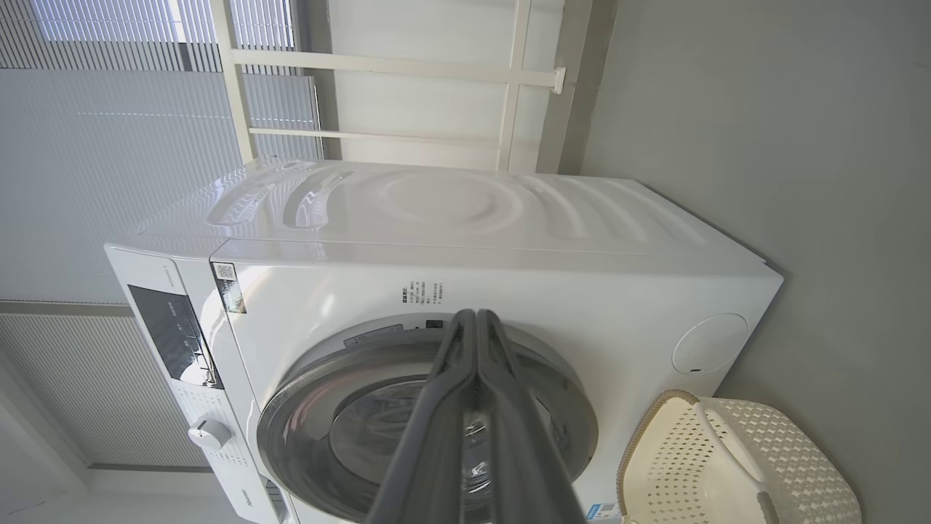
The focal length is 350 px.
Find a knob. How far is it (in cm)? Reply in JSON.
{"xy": [210, 432], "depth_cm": 45.9}
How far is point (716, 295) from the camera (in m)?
0.42
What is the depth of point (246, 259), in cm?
35.6
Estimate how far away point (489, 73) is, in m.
1.03
